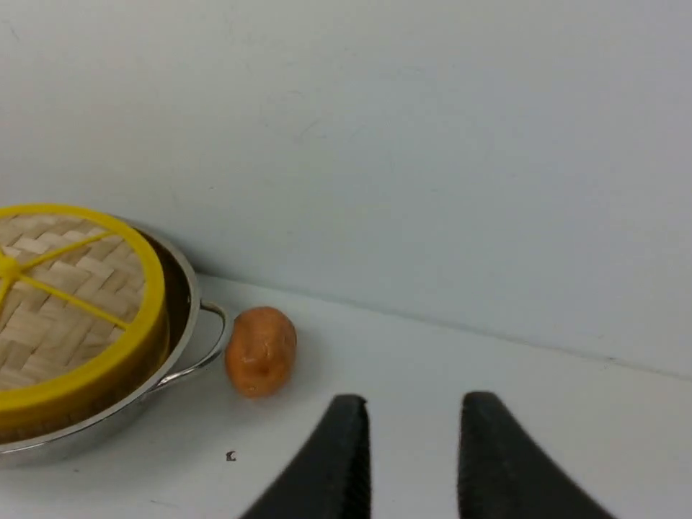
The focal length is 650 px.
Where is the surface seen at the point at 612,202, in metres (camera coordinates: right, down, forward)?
(0.222, -0.047, 0.535)

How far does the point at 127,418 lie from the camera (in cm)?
53.4

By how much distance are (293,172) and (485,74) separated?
19.6 centimetres

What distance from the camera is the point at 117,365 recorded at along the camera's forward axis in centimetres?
50.4

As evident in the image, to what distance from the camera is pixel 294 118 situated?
0.557 meters

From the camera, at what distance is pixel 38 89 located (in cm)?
60.0

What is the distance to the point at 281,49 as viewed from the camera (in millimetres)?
517

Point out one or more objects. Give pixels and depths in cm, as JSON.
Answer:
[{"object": "pot", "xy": [182, 287], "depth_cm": 59.6}]

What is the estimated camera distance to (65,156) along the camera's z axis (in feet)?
2.122

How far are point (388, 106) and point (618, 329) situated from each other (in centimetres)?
32.0

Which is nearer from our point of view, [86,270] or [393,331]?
[86,270]

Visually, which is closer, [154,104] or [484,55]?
[484,55]

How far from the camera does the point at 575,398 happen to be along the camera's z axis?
2.023ft

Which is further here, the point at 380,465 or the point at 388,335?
the point at 388,335

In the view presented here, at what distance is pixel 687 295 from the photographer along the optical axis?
57.8 centimetres

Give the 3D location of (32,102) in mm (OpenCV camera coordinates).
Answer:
(-279, -140, 611)

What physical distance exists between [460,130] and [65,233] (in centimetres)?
34.6

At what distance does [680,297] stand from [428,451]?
27.1cm
